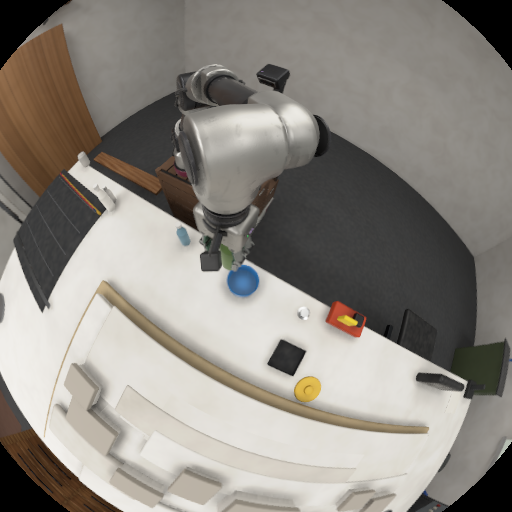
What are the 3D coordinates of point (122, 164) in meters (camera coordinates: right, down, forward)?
(-1.732, -1.187, 1.850)

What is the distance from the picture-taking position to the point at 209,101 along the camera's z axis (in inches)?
10.35

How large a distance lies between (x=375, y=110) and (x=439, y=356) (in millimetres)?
3780

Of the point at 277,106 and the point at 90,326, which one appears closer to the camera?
the point at 277,106

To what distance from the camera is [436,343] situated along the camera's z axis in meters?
1.562

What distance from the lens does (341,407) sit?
0.618m

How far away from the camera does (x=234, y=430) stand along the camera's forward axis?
470mm

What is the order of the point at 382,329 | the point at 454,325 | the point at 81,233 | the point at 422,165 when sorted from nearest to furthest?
1. the point at 81,233
2. the point at 382,329
3. the point at 454,325
4. the point at 422,165

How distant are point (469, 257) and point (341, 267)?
405.2 cm

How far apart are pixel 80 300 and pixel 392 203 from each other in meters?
3.475

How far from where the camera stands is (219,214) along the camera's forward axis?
0.713ft

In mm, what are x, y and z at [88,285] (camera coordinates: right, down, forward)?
(-809, 143, 663)

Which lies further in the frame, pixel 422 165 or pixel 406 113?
pixel 422 165

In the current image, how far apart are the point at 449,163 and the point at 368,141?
1571 millimetres

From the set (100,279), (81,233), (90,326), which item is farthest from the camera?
(81,233)

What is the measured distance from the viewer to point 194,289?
2.441ft

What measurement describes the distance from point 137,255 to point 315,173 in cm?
220.1

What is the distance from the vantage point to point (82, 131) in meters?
1.583

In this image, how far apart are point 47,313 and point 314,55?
4.071 m

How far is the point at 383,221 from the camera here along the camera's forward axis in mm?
2090

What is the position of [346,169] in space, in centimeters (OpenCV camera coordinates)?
(130.8, -125.0, 234.8)

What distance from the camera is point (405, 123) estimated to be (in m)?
1.807

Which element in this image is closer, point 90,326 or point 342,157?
point 90,326
